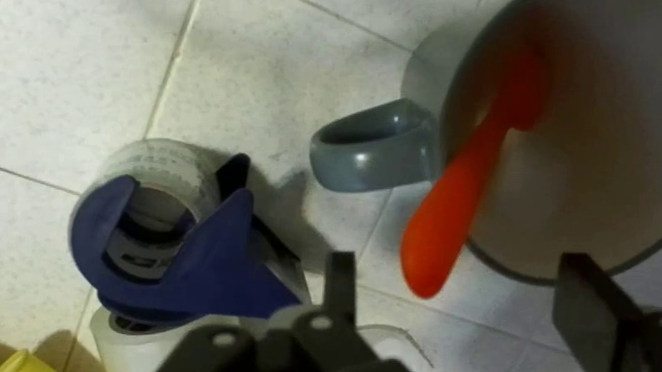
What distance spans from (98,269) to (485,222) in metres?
0.132

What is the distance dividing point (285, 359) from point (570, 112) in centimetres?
17.6

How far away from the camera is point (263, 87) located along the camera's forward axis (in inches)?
10.12

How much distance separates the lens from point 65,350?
274 mm

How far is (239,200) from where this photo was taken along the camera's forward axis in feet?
0.696

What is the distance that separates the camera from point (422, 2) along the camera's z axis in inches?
10.22

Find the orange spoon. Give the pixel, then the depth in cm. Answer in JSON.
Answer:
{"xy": [470, 183], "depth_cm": 16.7}

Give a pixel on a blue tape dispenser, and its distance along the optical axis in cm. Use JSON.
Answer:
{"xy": [197, 283], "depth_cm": 21.7}

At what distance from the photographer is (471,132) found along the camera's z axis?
0.190m

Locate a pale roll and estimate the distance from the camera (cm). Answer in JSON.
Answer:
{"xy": [132, 358], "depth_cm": 22.5}

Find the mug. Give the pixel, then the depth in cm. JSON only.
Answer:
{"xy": [615, 133], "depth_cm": 22.2}

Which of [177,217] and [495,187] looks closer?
[495,187]

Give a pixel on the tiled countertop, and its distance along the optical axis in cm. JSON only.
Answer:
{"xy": [15, 49], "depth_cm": 23.7}

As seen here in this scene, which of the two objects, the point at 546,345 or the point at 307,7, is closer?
the point at 307,7

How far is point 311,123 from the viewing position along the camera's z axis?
0.871 feet

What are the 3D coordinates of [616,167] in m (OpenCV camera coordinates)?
(0.102, -0.006, 0.218)

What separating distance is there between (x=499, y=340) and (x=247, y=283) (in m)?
0.161

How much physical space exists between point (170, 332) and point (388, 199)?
0.114 meters

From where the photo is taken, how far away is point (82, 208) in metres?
0.206

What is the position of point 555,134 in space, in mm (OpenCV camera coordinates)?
(91, -21, 246)

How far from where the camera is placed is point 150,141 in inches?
9.85

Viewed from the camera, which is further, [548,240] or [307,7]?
[307,7]
